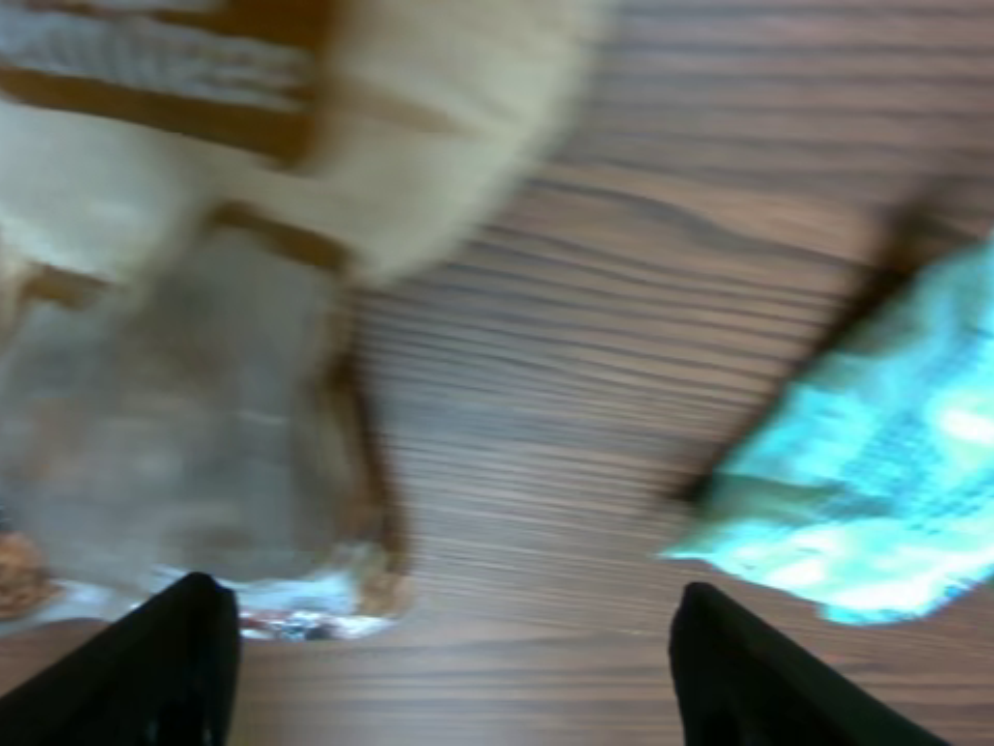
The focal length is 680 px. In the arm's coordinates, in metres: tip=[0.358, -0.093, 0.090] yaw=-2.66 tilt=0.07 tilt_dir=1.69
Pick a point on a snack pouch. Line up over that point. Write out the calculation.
Snack pouch: pixel (918, 469)
Going straight down, the gripper lands at: (456, 321)
Offset right in the image ≈ 0.112 m
Offset up in the image ≈ -0.023 m
Image right, in the arm's axes = (cos(yaw), sin(yaw)) = (cos(-2.66), sin(-2.66)) = (-0.886, -0.463)
Image up, in the arm's axes = (-sin(yaw), cos(yaw)) = (0.463, -0.886)
Move = offset right · image right + offset up · image up = 0.112 · (-0.886, -0.463) + (-0.023) · (0.463, -0.886) = (-0.110, -0.031) m
Goal = tip + move = (0.358, -0.093) + (-0.110, -0.031) = (0.248, -0.124) m
Distance to move = √((-0.110)² + (-0.031)²) = 0.114 m
Lined up to begin with (within 0.02 m)? 0.114 ≥ 0.02, so no
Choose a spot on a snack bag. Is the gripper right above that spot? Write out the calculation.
Snack bag: pixel (214, 158)
Going straight down, the gripper lands at: (456, 321)
Offset right in the image ≈ -0.039 m
Offset up in the image ≈ 0.052 m
Image right, in the arm's axes = (cos(yaw), sin(yaw)) = (cos(-2.66), sin(-2.66)) = (-0.886, -0.463)
Image up, in the arm's axes = (-sin(yaw), cos(yaw)) = (0.463, -0.886)
Move = offset right · image right + offset up · image up = -0.039 · (-0.886, -0.463) + 0.052 · (0.463, -0.886) = (0.059, -0.028) m
Goal = tip + move = (0.358, -0.093) + (0.059, -0.028) = (0.417, -0.121) m
Distance to move = √(0.059² + (-0.028)²) = 0.065 m
Lined up (within 0.02 m)? 0.065 ≥ 0.02, so no
